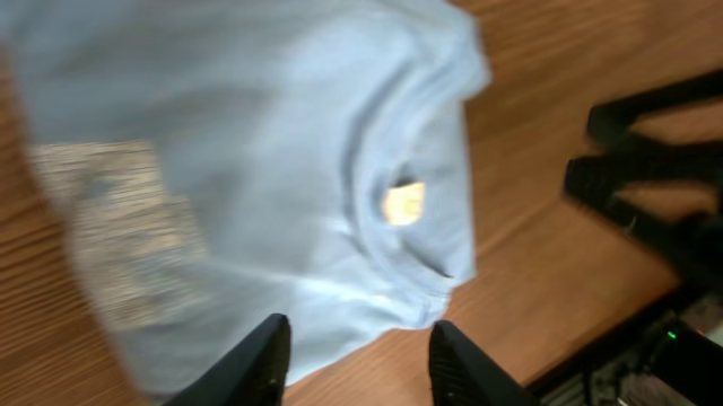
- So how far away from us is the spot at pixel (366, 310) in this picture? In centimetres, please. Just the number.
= 25
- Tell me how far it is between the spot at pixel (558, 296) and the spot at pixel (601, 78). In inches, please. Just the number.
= 8
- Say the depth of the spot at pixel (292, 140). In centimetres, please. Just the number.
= 18
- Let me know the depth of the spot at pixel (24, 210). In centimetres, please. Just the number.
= 18
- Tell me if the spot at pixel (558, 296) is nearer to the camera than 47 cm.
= yes
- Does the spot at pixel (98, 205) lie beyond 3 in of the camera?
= yes
